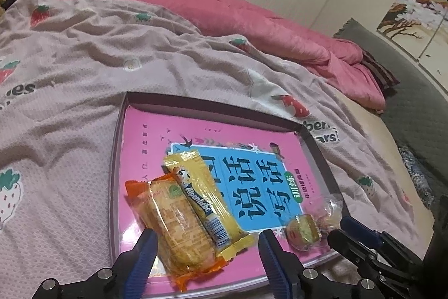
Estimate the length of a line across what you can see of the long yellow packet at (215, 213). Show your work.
Actual size ≈ 11.7 cm
Edges: (176, 153), (239, 250)
Size in pixels = √((239 - 176)² + (250 - 153)²) = 116 px
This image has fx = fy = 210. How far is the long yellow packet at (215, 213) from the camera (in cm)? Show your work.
Depth = focal length × actual size / size in pixels = 210 × 11.7 / 116 = 21.2 cm
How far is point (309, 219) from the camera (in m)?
0.219
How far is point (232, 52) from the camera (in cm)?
44.3
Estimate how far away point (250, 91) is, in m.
0.369
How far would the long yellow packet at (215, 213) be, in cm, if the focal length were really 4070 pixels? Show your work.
Depth = focal length × actual size / size in pixels = 4070 × 11.7 / 116 = 410.5 cm
